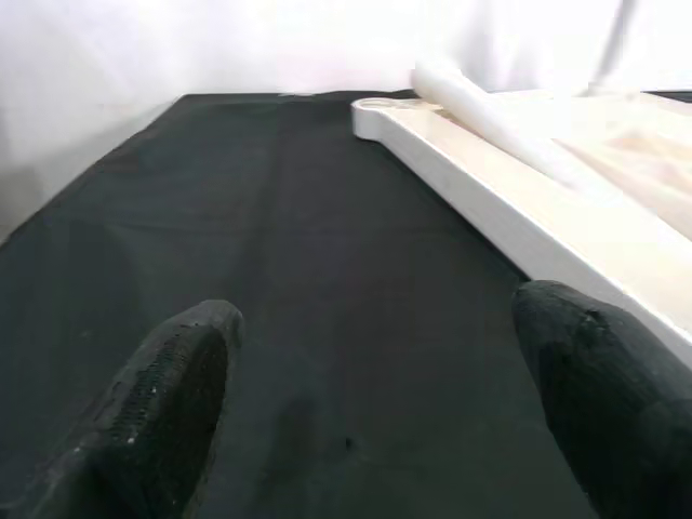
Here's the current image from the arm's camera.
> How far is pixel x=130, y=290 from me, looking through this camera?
About 25.4 centimeters from the camera.
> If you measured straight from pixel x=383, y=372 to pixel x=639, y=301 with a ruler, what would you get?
Estimated: 10.7 centimeters.
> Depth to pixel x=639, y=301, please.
I'd estimate 16.5 centimeters.
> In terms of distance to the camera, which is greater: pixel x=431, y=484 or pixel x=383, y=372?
Pixel x=383, y=372, it's more distant.
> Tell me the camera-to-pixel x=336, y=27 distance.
Somewhere near 61.0 centimeters.
